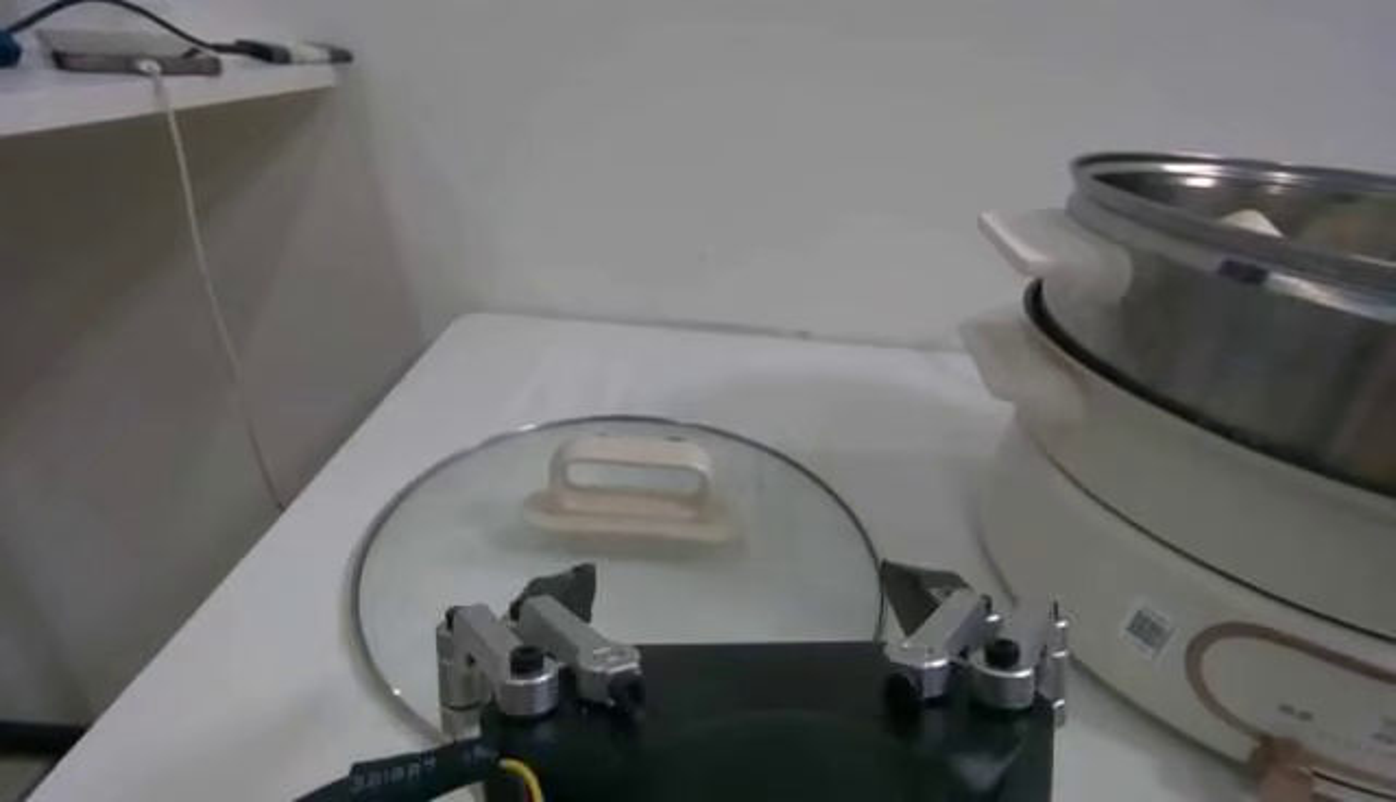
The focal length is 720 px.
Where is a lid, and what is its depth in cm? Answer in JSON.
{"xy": [725, 541], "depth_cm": 41.6}
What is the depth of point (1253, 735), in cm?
29.0
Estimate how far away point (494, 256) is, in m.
0.674
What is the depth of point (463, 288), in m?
0.689
